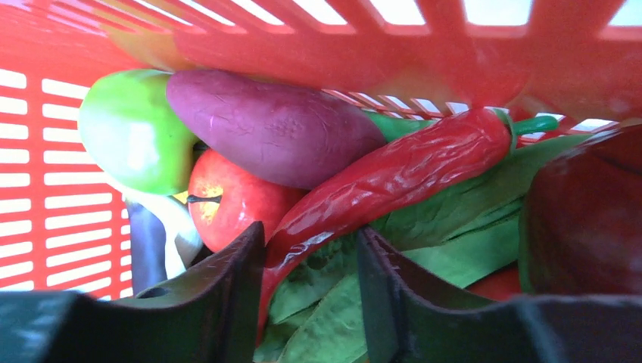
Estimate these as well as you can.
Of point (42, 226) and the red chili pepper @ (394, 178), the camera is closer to the red chili pepper @ (394, 178).
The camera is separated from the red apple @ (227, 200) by 17 centimeters.
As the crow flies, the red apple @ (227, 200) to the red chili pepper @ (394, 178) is 9 centimeters.
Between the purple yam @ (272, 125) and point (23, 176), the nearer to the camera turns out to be the purple yam @ (272, 125).
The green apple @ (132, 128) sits 18 centimeters from the camera.
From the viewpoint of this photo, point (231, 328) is 8 centimeters away.
